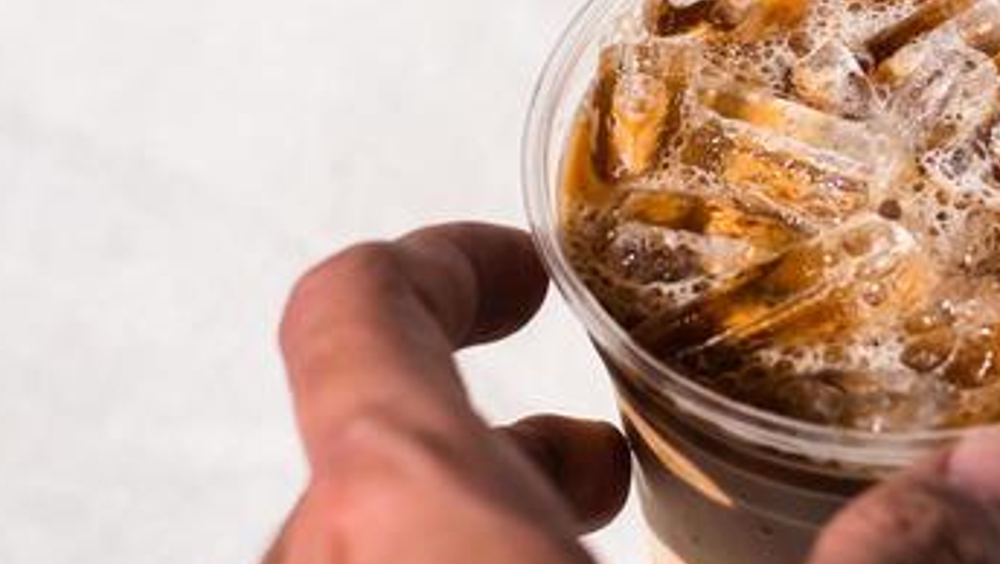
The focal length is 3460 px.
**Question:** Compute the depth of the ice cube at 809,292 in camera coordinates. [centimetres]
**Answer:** 42.7 centimeters

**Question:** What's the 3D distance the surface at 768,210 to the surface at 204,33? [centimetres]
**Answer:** 18.5 centimeters

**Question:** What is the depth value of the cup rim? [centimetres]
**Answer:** 39.9 centimeters

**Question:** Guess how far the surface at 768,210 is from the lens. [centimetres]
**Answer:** 43.4 centimeters

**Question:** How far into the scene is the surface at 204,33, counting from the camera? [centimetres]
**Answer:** 58.9 centimeters

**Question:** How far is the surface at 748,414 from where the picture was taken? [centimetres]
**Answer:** 40.6 centimeters

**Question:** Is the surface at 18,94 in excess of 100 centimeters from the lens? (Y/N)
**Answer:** N

